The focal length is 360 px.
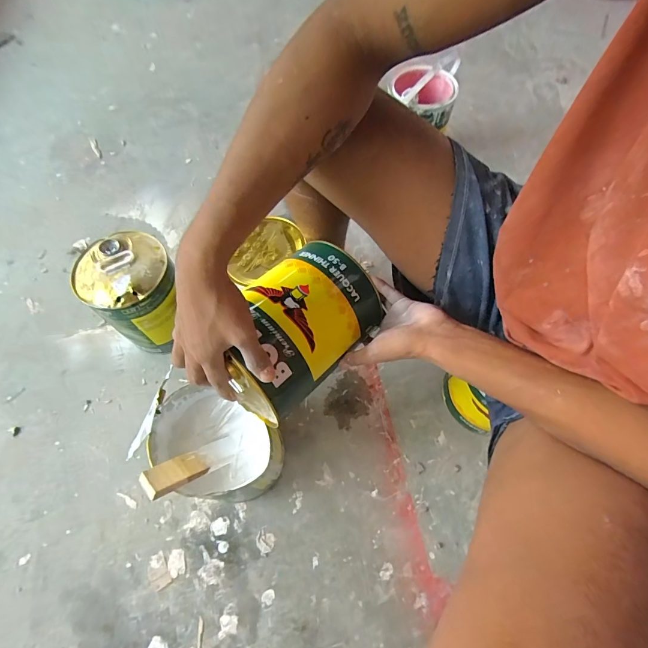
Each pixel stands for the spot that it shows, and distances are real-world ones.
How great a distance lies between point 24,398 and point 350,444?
67.9 centimetres

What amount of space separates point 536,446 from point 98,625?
718mm

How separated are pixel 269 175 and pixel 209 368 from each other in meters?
0.200

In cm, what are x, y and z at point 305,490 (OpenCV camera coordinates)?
(-3.4, 30.7, 66.6)

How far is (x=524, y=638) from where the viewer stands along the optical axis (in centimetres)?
21.0

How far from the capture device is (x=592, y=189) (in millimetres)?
269

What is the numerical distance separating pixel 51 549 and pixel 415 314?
0.740 m

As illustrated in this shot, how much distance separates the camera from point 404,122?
1.251 ft

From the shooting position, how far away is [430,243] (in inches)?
16.90

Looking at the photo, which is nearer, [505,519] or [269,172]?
[505,519]

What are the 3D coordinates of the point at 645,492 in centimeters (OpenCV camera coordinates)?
(25.9, 13.6, 28.8)

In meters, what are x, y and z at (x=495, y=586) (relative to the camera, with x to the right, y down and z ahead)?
(0.115, 0.176, 0.240)

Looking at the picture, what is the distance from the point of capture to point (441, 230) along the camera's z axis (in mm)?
419

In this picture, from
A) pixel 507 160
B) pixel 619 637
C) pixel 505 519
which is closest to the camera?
pixel 619 637

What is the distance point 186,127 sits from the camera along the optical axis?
112.4 cm

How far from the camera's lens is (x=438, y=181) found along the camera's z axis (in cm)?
39.4

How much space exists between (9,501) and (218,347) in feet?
2.093

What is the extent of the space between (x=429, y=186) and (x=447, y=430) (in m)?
0.493

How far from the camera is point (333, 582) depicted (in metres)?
0.599

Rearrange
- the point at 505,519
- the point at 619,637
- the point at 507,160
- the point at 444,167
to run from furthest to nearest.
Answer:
the point at 507,160 > the point at 444,167 > the point at 505,519 > the point at 619,637

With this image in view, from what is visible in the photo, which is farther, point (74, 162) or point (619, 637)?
point (74, 162)

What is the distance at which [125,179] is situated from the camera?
3.465 ft
